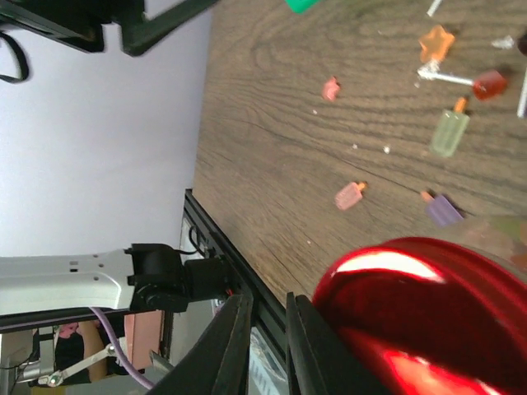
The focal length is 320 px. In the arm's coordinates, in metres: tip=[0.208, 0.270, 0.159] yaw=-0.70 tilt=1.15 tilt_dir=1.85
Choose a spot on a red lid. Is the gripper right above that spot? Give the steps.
Red lid: pixel (422, 306)
Spot straight below the gripper: (521, 278)
Error right in the image ≈ 0.041 m, ignoring height (the point only appears left of the landing spot because of the viewpoint)
Error up in the image ≈ 0.009 m, ignoring height (the point only appears below the landing spot because of the viewpoint)
Image right, in the arm's axes = (cos(yaw), sin(yaw)) = (cos(-0.70), sin(-0.70)) = (0.765, -0.644)
Image up, in the arm's axes = (-sin(yaw), cos(yaw)) = (0.644, 0.765)
Move = error right * image right + error up * image up = 0.041 * (0.765, -0.644) + 0.009 * (0.644, 0.765) = (0.037, -0.020) m
Target = tip + move = (0.208, 0.270) + (0.037, -0.020) = (0.245, 0.250) m
Length of the move = sqrt(0.037^2 + (-0.020)^2) = 0.042 m
Lined up (within 0.02 m)? 0.042 >= 0.02, so no
